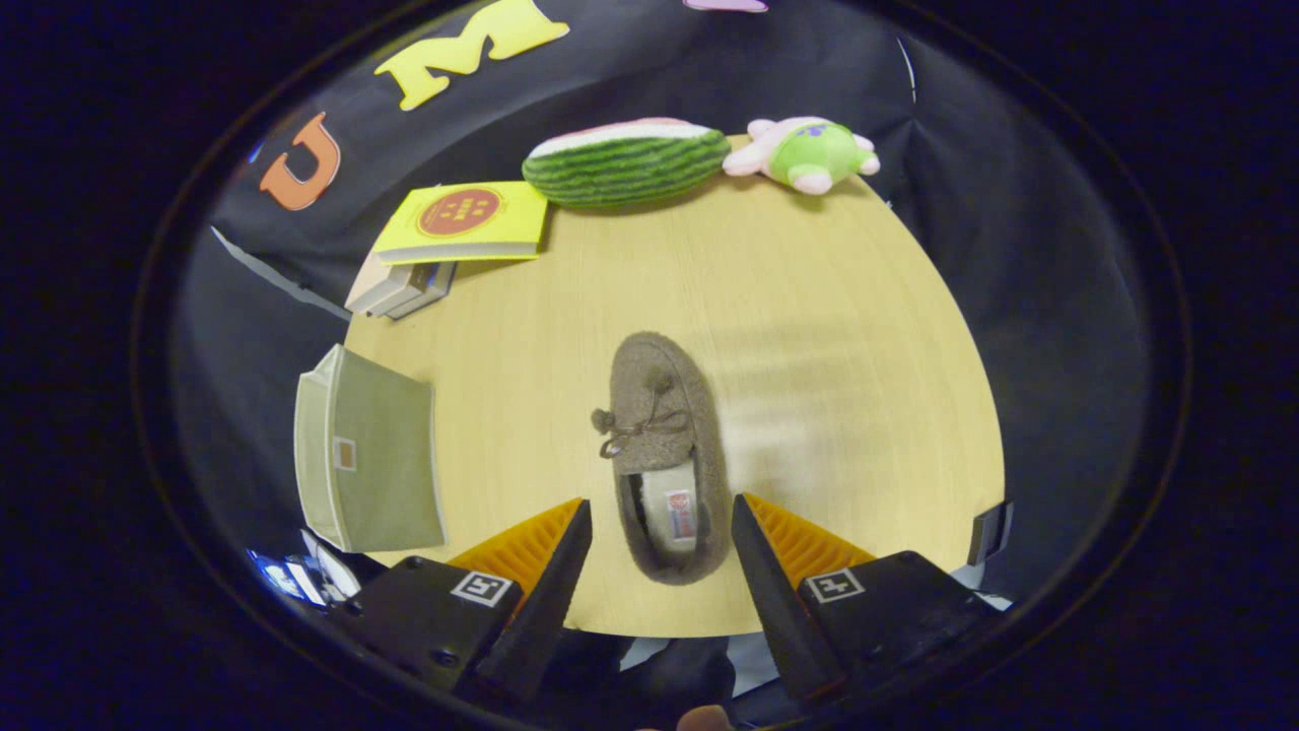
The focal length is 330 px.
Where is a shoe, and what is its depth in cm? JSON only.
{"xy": [661, 445], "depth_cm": 22.4}
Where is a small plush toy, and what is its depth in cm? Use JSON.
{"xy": [805, 150], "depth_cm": 26.7}
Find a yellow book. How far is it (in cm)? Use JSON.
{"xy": [467, 221], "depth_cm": 38.5}
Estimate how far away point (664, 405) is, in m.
0.244
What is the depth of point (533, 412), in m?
0.346
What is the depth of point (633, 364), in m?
0.267
